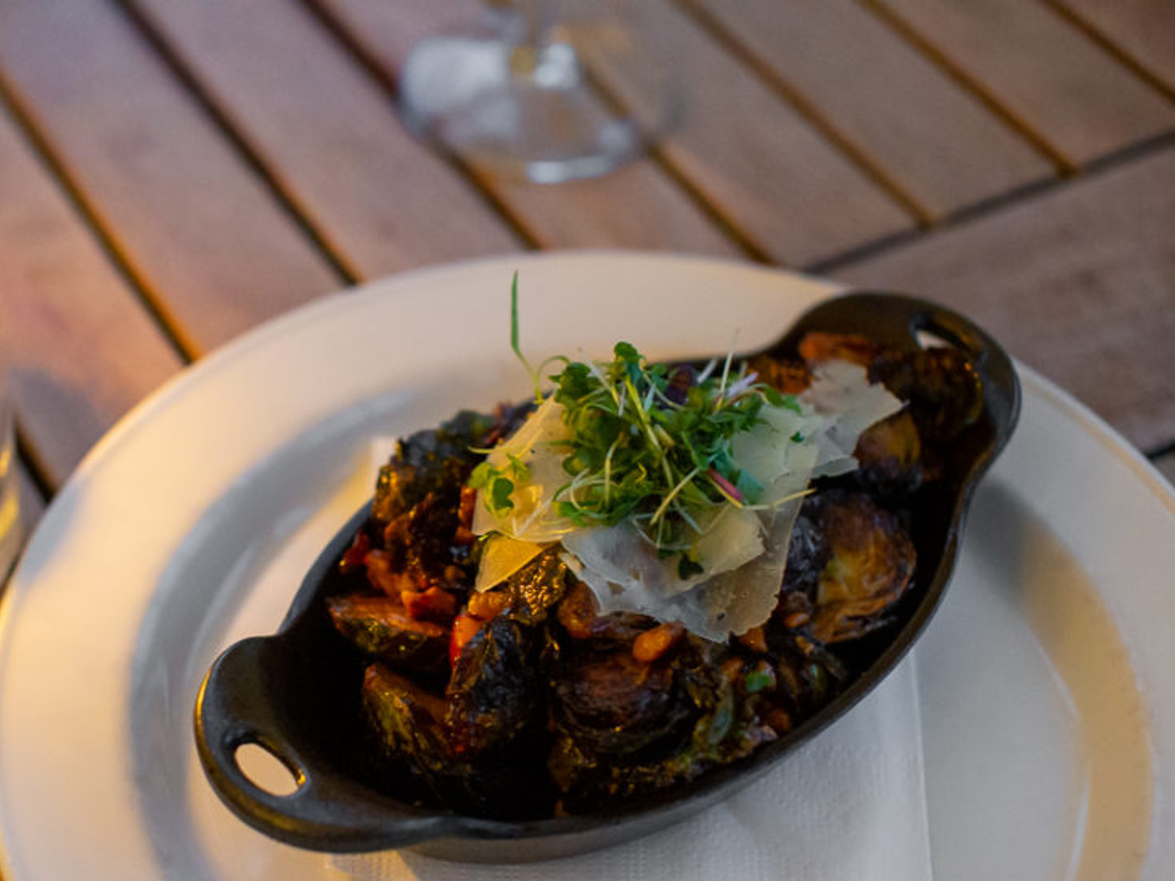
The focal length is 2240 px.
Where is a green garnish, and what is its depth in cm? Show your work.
Pixel: (643, 447)
Edge pixels: (483, 463), (794, 410)
Size in pixels = √((794 - 483)² + (463 - 410)²) = 315 px
True size ≈ 6.9 cm
Distance from the camera = focal length × true size / size in pixels = 2240 × 6.9 / 315 = 49.1 cm
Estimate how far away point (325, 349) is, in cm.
58.6
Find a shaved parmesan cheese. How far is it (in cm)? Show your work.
Pixel: (716, 532)
Edge pixels: (479, 571), (897, 410)
Size in pixels = √((897 - 479)² + (571 - 410)²) = 448 px
True size ≈ 9.7 cm
Distance from the camera = focal length × true size / size in pixels = 2240 × 9.7 / 448 = 48.5 cm
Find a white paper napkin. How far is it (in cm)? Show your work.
Pixel: (759, 835)
Edge pixels: (335, 865), (921, 801)
Size in pixels = √((921 - 335)² + (865 - 801)²) = 589 px
True size ≈ 13.0 cm
Distance from the camera = focal length × true size / size in pixels = 2240 × 13.0 / 589 = 49.4 cm
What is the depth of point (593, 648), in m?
0.48
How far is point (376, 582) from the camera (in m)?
0.50
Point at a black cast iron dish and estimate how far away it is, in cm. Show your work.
Pixel: (327, 676)
Edge pixels: (233, 807), (1011, 431)
Size in pixels = √((1011 - 233)² + (807 - 431)²) = 864 px
True size ≈ 18.1 cm
Distance from the camera = focal length × true size / size in pixels = 2240 × 18.1 / 864 = 46.9 cm
